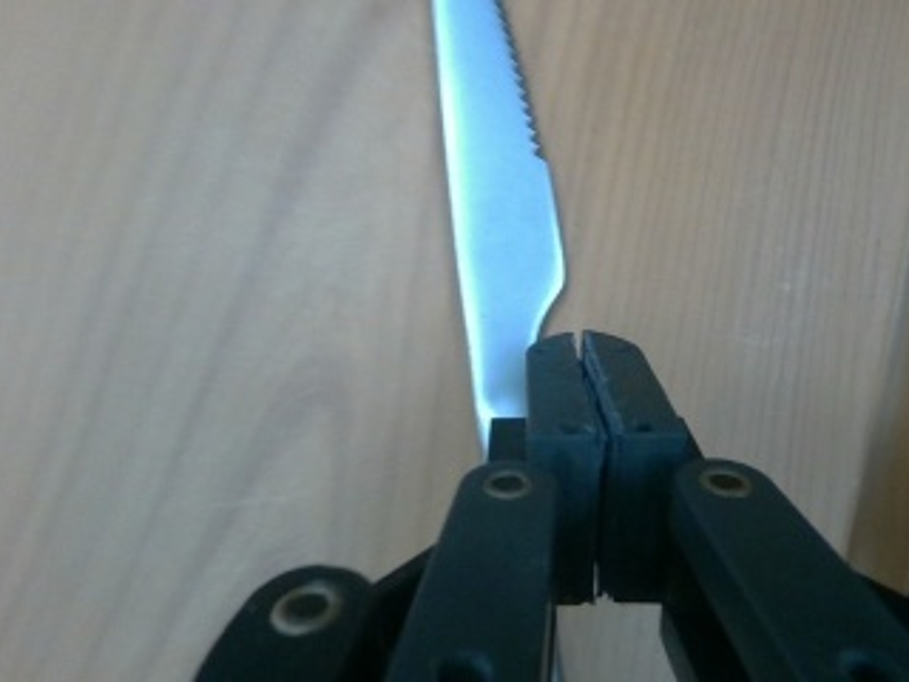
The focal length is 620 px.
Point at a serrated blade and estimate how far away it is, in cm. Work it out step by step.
Position in the image: (501, 188)
Endpoints: (455, 226), (556, 213)
Size in pixels = sqrt((556 - 455)^2 + (226 - 213)^2) = 102 px
Real size ≈ 2.2 cm
Depth = focal length * real size / size in pixels = 620 * 2.2 / 102 = 13.4 cm
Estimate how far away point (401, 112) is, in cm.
13.5
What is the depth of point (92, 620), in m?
0.12
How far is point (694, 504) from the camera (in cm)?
6.3
